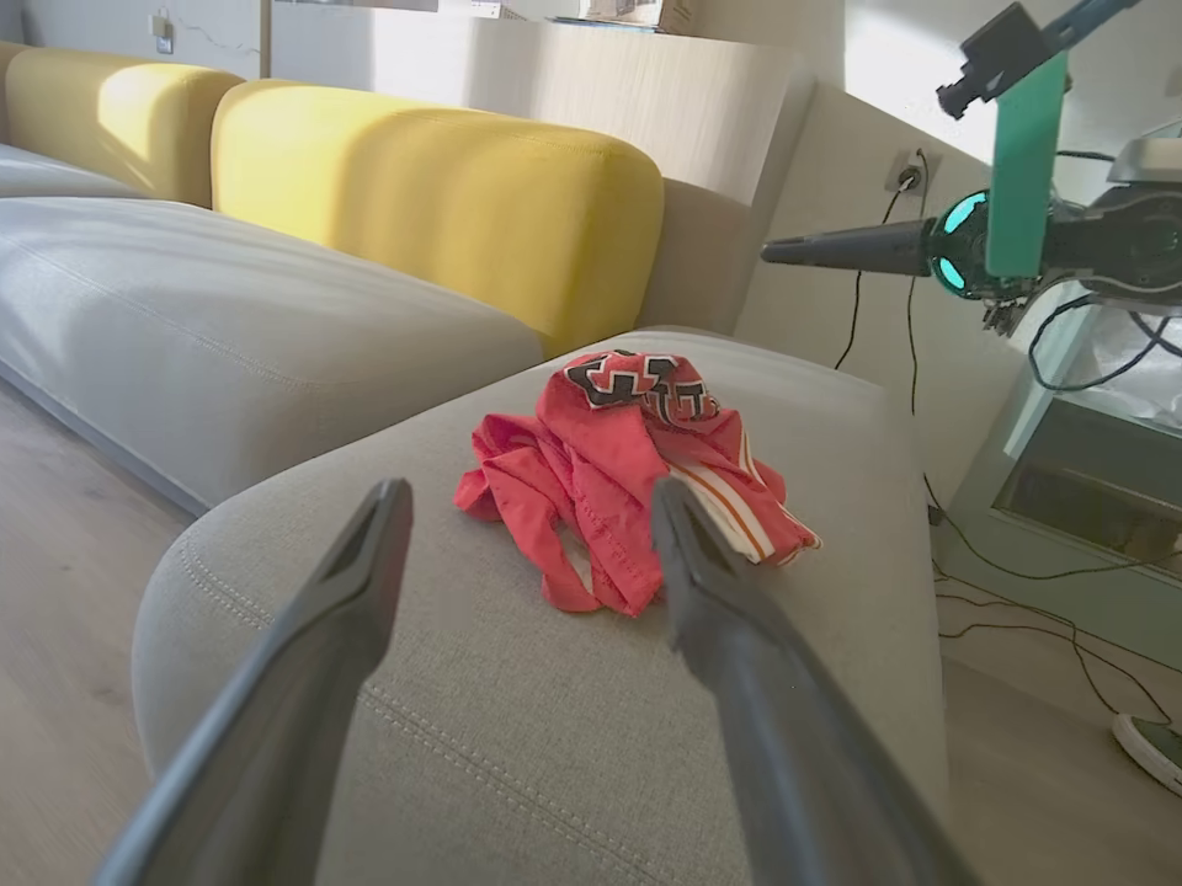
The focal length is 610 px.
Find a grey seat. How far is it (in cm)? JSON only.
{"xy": [536, 761], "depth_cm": 31.5}
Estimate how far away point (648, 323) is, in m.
1.355
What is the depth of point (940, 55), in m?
1.154
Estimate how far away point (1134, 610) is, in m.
1.105
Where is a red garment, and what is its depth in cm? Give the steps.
Position in the image: (629, 426)
Endpoints: (531, 559), (742, 423)
Apparent size = √((742 − 531)² + (559 − 423)²) = 251 px
Real size ≈ 17.9 cm
Distance from the camera = focal length × real size ÷ apparent size = 610 × 17.9 ÷ 251 = 43.5 cm
